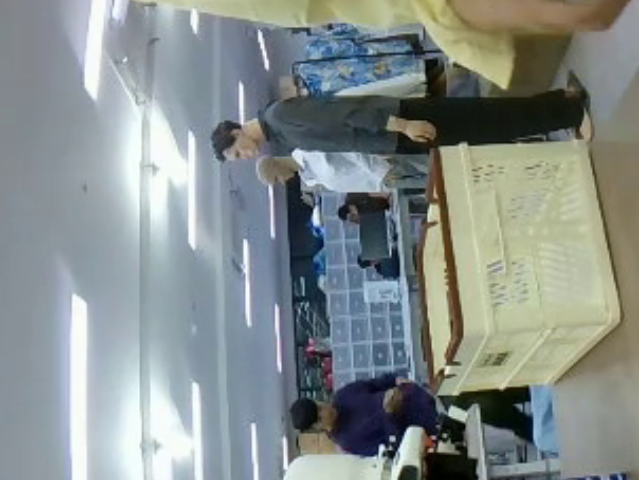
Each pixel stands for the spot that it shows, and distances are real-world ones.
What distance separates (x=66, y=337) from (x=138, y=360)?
91.8 cm

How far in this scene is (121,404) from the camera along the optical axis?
3.905 meters

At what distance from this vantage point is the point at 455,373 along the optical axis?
1.056m

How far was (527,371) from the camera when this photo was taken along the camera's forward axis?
3.652 feet

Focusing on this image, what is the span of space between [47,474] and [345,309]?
3.378 m

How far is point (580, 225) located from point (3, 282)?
2488 millimetres

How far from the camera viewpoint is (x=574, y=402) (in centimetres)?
108.2

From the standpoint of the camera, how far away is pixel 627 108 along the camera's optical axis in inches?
31.68

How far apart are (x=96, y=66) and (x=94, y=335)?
1.453 metres

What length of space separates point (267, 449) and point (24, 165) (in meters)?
3.582

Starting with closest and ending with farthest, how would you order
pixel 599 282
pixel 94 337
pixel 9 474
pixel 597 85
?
pixel 599 282 < pixel 9 474 < pixel 597 85 < pixel 94 337

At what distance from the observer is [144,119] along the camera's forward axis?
4.731 meters

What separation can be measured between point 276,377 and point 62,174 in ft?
9.863

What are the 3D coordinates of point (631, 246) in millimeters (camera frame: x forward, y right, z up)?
(828, 356, 0)

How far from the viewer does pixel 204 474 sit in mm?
5050

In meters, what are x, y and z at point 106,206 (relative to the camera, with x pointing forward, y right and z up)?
(4.034, -1.145, 0.203)

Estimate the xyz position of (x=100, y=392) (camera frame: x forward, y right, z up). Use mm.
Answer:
(3667, -1103, -733)

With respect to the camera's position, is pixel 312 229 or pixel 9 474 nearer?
pixel 9 474

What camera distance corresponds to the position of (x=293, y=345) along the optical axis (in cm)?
592.0

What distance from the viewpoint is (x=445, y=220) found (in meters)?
0.917

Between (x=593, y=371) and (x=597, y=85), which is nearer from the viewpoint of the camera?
(x=593, y=371)

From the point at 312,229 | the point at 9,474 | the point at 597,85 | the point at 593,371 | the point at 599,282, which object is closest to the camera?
the point at 599,282
